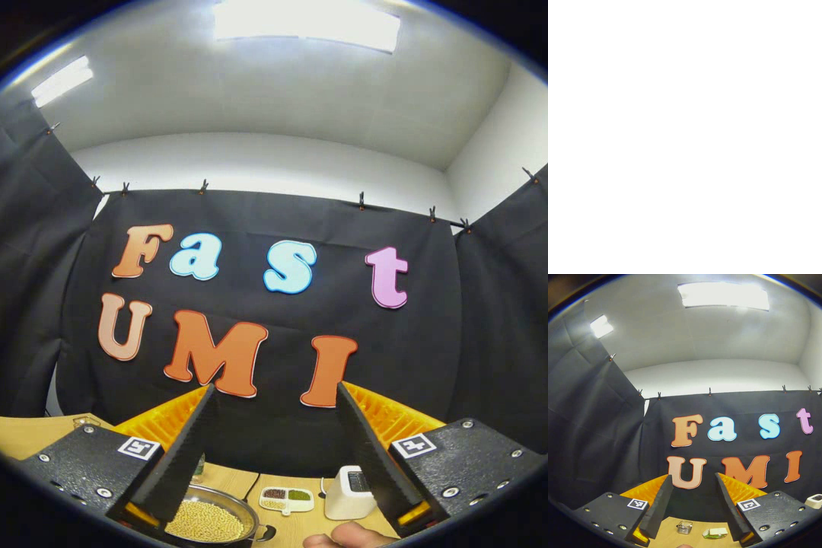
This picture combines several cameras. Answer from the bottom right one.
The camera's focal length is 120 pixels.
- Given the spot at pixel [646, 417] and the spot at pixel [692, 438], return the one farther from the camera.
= spot at pixel [646, 417]
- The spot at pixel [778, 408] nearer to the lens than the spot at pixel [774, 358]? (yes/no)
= Yes.
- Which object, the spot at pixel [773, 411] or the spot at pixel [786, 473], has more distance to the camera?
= spot at pixel [773, 411]
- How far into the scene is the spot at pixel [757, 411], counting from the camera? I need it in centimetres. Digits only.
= 94.4
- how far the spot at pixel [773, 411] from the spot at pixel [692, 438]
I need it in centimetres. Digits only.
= 77.8
